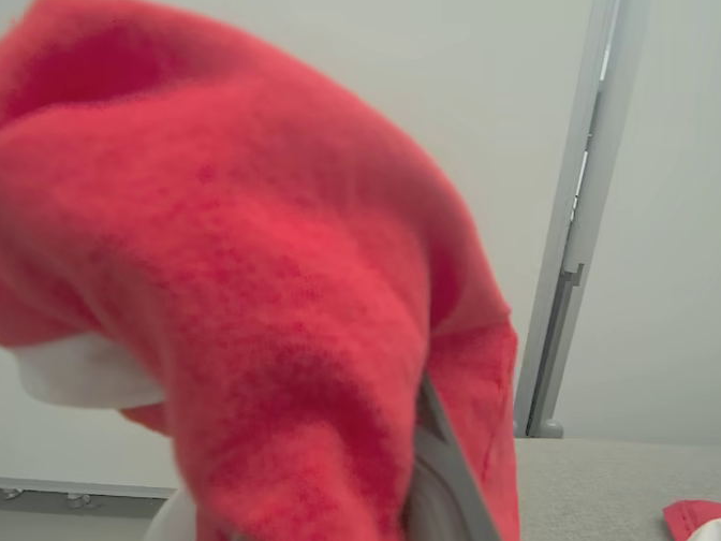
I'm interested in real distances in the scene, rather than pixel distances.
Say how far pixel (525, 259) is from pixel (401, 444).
774 millimeters

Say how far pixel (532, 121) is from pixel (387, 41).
228 millimeters

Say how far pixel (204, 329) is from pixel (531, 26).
779 millimeters

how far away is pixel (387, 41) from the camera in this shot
719 millimeters

